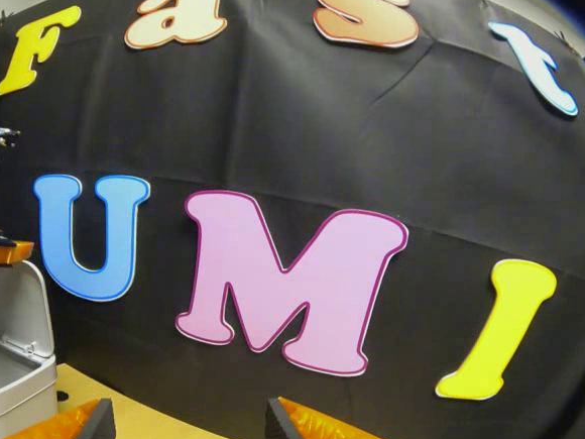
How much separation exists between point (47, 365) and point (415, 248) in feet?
1.995

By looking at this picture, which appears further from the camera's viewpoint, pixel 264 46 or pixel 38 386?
pixel 264 46

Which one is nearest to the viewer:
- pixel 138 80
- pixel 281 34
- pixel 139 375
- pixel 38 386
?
pixel 38 386

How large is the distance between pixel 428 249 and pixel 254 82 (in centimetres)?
38.9

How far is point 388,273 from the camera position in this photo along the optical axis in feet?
1.548

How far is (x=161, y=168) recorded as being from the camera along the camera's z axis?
53.1 cm

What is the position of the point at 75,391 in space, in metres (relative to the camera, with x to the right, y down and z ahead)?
(-0.531, 0.495, 0.579)

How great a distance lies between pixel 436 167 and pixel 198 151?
376 mm

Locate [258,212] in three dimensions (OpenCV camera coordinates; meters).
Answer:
(-0.051, -0.012, 0.501)

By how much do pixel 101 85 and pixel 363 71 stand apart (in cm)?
50.2

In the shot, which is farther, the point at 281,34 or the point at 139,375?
the point at 139,375

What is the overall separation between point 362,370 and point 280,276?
0.233 m

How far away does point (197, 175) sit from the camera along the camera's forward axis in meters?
0.518

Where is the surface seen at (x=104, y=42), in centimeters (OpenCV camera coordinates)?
(-35.6, -46.2, 52.7)

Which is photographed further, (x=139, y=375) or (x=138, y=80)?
(x=139, y=375)

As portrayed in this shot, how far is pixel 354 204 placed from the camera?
475mm

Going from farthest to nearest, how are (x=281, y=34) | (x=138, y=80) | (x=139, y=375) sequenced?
(x=139, y=375)
(x=138, y=80)
(x=281, y=34)

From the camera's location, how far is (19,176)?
0.609 meters

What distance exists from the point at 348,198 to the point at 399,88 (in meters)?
0.216

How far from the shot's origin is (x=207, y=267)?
1.719 feet

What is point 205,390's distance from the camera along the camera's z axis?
560mm

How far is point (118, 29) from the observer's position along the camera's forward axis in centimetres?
52.3

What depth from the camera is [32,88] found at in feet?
1.889
